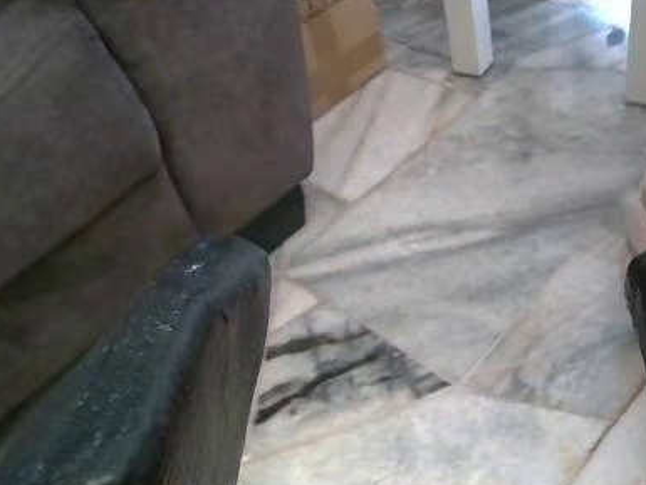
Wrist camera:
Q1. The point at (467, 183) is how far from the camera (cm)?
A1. The camera is 89.5 cm from the point at (467, 183).

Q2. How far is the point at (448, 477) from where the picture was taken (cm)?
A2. Estimated at 63.1 cm.

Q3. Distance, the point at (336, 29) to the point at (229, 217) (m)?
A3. roughly 0.403 m

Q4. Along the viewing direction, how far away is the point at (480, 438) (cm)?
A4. About 64.7 cm.

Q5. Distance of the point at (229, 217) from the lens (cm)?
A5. Looks like 80.1 cm.

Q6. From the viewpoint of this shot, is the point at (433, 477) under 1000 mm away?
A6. Yep.

